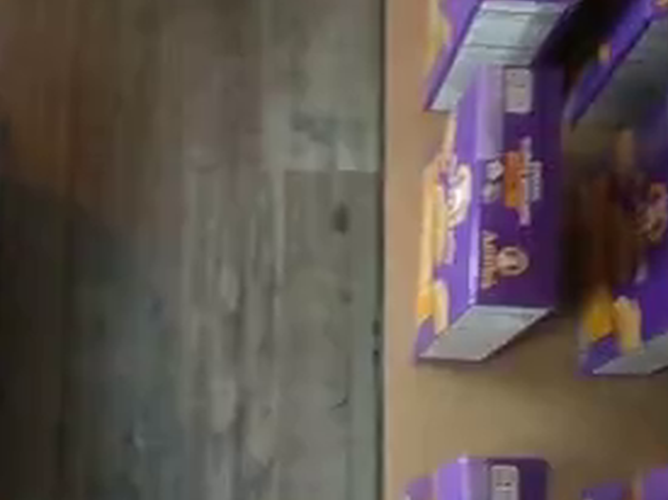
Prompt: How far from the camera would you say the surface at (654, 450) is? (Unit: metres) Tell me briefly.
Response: The distance between the lens and the surface at (654, 450) is 0.982 metres.

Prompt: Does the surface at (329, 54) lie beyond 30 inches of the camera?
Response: Yep.

